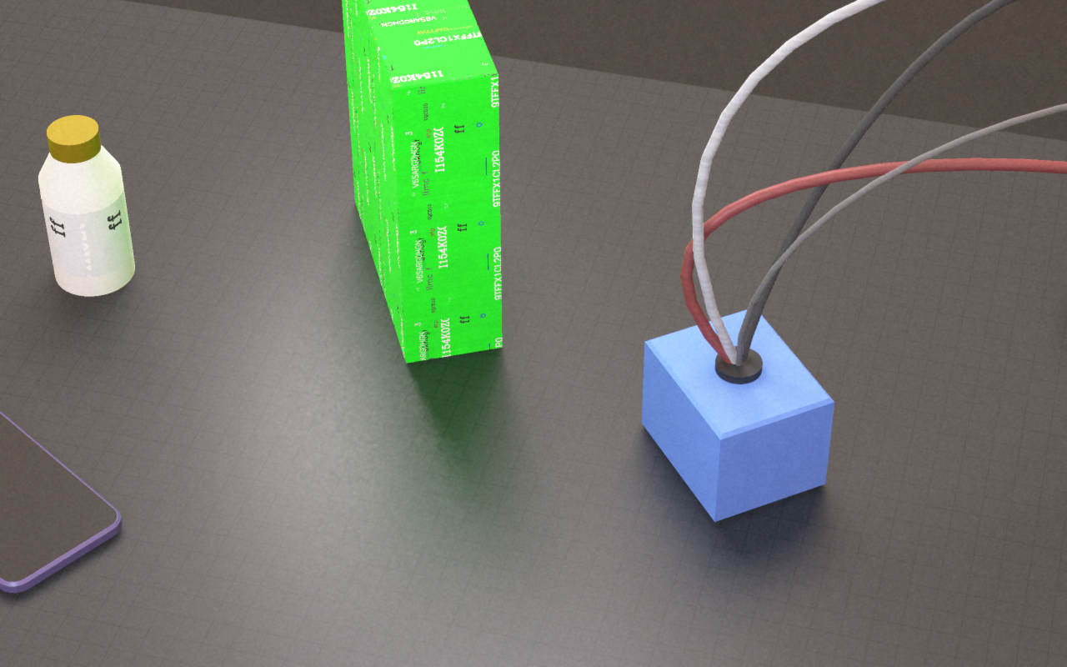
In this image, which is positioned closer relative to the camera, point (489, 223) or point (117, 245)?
point (489, 223)

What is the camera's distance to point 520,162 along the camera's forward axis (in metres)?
1.503

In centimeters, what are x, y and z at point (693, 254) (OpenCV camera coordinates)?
(8.4, -4.1, 121.4)

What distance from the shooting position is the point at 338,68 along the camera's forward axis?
5.202 feet

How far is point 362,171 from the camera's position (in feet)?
4.629

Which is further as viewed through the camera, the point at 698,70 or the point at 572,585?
the point at 698,70

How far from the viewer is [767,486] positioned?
4.116ft

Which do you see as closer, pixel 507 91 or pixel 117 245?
pixel 117 245

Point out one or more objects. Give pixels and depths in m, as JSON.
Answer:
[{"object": "bottle", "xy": [85, 210], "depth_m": 1.360}]

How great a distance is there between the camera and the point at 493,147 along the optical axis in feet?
4.165

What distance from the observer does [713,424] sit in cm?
122.0

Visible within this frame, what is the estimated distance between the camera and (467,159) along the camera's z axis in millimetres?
1270

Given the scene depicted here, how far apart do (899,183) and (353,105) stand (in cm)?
35.5

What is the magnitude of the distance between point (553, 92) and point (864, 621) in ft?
1.648

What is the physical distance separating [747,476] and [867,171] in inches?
6.89

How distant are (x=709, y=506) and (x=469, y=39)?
28.4 centimetres

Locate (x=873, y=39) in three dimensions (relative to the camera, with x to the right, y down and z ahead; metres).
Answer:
(0.420, -0.363, 2.874)

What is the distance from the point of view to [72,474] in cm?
127.3
